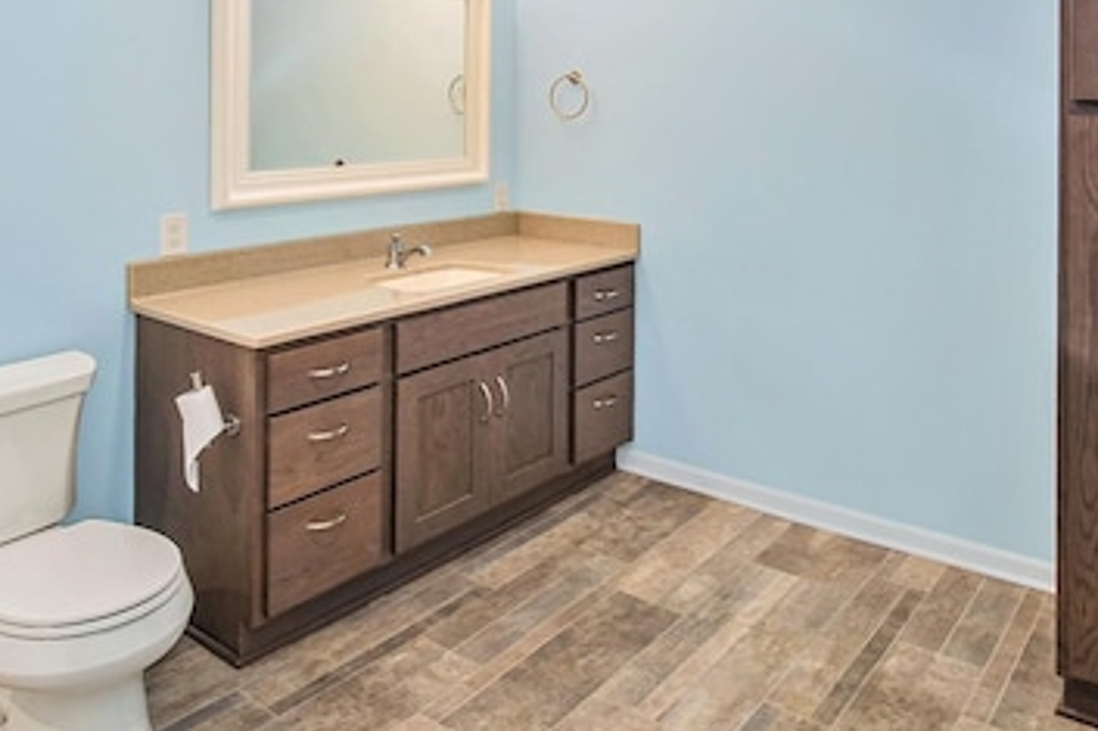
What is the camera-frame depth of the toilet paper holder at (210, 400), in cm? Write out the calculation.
Opposite edges: (190, 374), (237, 433)
True span across the line of sight ~ 18.4 cm
Span in pixels = sqrt((237 - 190)**2 + (433 - 374)**2) = 75 px
Focal length ~ 1000 px
Depth = focal length * true span / span in pixels = 1000 * 18.4 / 75 = 245.3 cm
